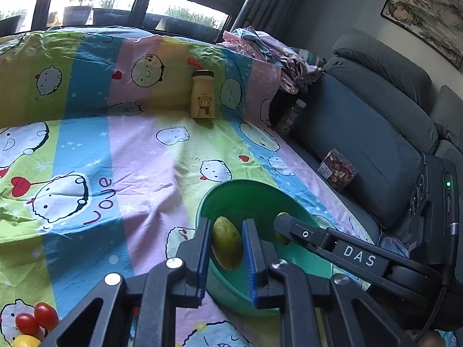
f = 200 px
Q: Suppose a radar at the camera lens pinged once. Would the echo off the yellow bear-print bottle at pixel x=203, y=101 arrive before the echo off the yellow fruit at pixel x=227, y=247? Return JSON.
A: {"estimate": "no"}
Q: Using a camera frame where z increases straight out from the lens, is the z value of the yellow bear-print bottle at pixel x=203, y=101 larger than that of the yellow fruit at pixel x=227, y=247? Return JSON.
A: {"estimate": "yes"}
